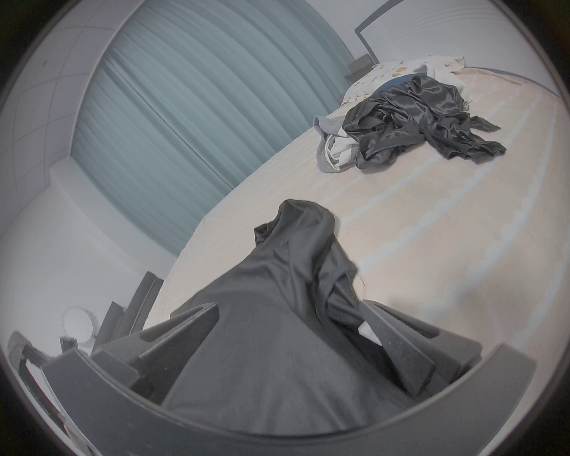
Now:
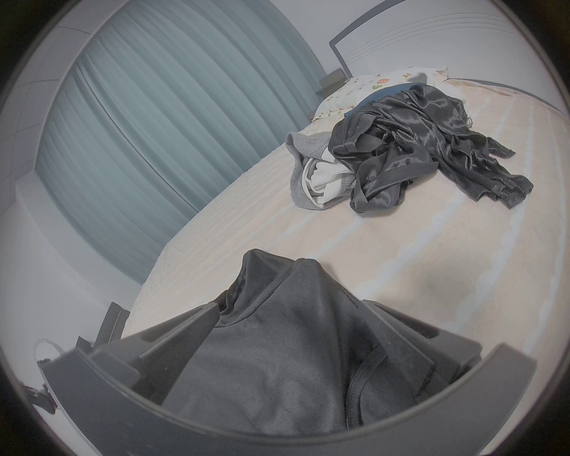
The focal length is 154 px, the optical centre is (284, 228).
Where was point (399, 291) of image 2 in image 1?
[380, 210]
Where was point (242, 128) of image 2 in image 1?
[275, 112]
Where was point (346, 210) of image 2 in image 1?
[355, 170]
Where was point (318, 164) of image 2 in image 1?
[336, 138]
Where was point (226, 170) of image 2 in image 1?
[259, 150]
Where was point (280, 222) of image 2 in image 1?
[307, 183]
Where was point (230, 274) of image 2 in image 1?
[268, 220]
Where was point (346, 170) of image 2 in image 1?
[354, 141]
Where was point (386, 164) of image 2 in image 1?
[381, 136]
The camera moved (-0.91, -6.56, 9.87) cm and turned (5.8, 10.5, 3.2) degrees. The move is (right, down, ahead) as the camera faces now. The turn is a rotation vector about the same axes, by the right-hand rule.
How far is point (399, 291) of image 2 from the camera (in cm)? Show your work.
Match in image 1: (380, 210)
Lens distortion: too large to triangulate
Depth ≈ 11.1 cm
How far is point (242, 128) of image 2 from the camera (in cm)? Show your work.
Match in image 1: (275, 112)
Lens distortion: too large to triangulate
Depth ≈ 110.4 cm
